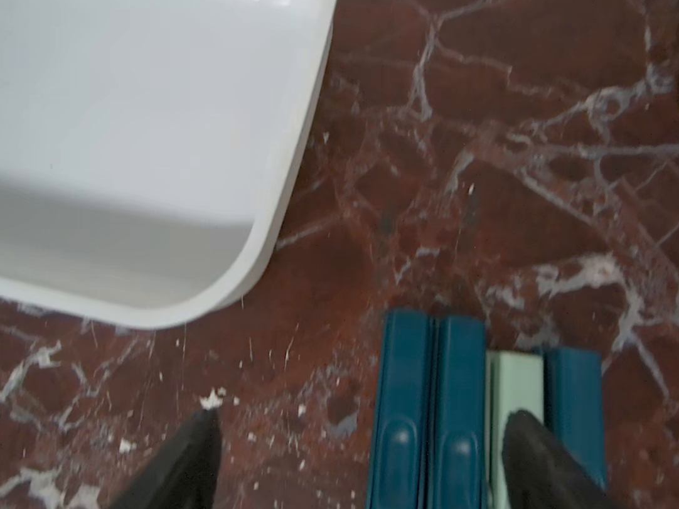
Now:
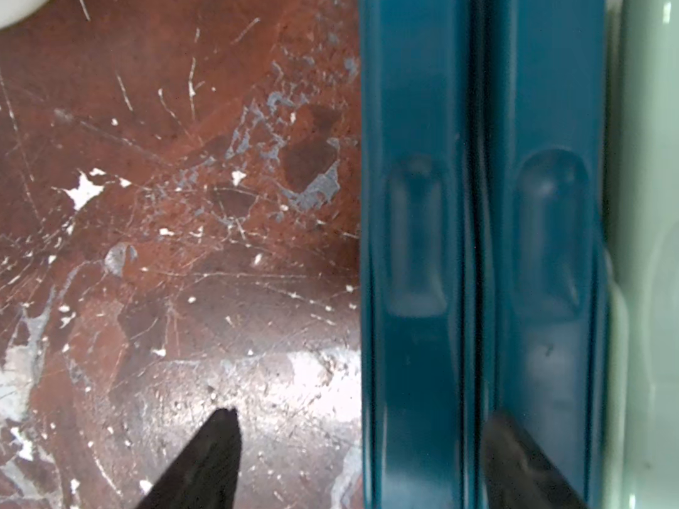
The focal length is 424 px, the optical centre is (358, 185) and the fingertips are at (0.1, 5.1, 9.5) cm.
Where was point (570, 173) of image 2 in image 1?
[470, 444]
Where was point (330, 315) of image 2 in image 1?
out of view
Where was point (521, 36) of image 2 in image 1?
[450, 375]
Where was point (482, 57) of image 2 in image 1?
[435, 377]
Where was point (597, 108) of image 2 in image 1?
[482, 415]
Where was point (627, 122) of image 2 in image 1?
[495, 423]
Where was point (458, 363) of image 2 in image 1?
out of view
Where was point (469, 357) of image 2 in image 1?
out of view
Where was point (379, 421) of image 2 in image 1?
out of view
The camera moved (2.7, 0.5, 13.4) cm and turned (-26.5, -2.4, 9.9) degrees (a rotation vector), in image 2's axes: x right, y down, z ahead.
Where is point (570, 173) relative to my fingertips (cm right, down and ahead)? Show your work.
Match in image 1: (470, 444)
Lens distortion: small
Without the rotation = (470, 444) rotated by (26.5, 2.4, -9.9) degrees = (495, 203)
Shift in x = 495 - 570 = -75 px
Pixels from centre = 495 - 358 = 137 px
Depth = (focal length · move right - pixels from centre · move ahead) / shift = (424 · 2.7 - 137 · 13.4) / (-75) = (1144.8 - 1835.8) / (-75) = -691 / (-75) = 9.2 cm
Right of the camera = (x - centre x) · depth / focal length = (570 - 358) · 9.2 / 424 = 4.6 cm
Down from the camera = (y - centre y) · depth / focal length = (173 - 185) · 9.2 / 424 = -0.3 cm
From the fingertips = (right, down, depth) - fingertips = (4.6, -0.3, 9.2) - (0.1, 5.1, 9.5) = (4.5, -5.4, -0.3) cm
Between the fingers? no
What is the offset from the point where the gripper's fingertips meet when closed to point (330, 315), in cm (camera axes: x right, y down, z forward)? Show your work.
Match in image 1: out of view, so can't triangulate
Estimated depth ≈ 13.3 cm
Right of the camera ≈ -0.9 cm
Down from the camera ≈ 3.8 cm
From the fingertips = (right, down, depth) - fingertips = (-0.9, 3.8, 13.3) - (0.1, 5.1, 9.5) = (-1.0, -1.3, 3.8) cm
Between the fingers? no
